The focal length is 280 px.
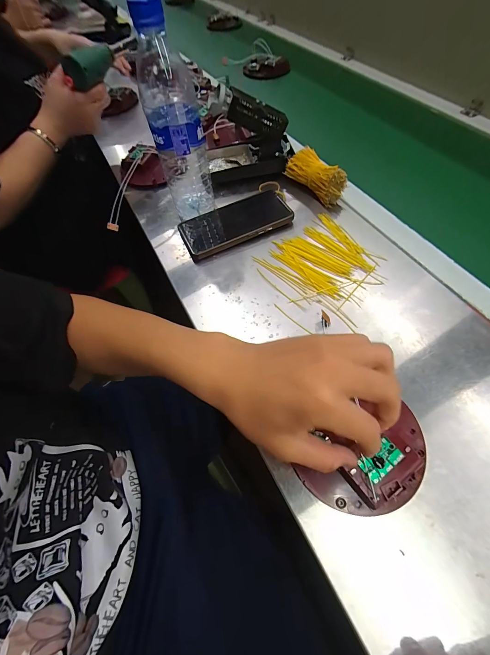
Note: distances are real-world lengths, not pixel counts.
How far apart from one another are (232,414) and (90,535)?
232mm

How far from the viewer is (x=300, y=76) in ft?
2.217

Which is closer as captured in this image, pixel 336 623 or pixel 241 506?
pixel 336 623

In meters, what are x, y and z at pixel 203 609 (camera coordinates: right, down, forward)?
(-0.059, 0.395, 0.377)

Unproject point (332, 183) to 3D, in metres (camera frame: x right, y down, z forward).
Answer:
(0.126, -0.208, 0.404)

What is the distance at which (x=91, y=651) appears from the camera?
0.817ft

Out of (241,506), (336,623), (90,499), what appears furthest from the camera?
(241,506)

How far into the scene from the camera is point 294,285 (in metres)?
0.356

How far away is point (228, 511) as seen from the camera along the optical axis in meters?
0.461

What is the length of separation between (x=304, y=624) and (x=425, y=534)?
0.268m

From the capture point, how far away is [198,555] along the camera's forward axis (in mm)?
423

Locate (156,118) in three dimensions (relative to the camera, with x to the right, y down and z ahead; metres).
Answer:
(-0.113, -0.267, 0.364)

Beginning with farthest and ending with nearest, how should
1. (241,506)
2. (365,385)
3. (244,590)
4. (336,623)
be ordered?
(241,506)
(244,590)
(336,623)
(365,385)

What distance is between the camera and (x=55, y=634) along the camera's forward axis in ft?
0.694

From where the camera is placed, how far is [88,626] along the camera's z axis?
0.257 meters

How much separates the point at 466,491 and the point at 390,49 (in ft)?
5.449

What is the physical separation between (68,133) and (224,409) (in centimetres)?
71.3

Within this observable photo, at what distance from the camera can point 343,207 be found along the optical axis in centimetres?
43.3

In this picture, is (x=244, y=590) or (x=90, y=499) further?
(x=244, y=590)

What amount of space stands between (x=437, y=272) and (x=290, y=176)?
0.271 meters

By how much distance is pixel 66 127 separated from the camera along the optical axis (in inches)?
23.18

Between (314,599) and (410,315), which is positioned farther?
(314,599)

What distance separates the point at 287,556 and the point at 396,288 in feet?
1.403
